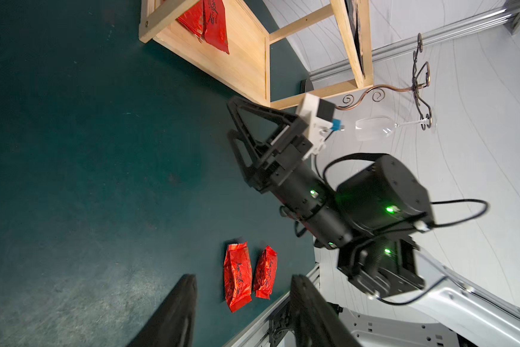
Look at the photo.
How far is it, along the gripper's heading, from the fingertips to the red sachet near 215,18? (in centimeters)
29.2 centimeters

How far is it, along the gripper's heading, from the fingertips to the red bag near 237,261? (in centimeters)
18.5 centimeters

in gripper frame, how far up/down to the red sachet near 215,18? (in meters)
0.144 meters up

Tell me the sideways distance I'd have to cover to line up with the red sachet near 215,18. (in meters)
0.042 meters to the left

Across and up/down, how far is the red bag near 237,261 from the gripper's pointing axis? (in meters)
0.013 meters to the left / 0.200 meters down

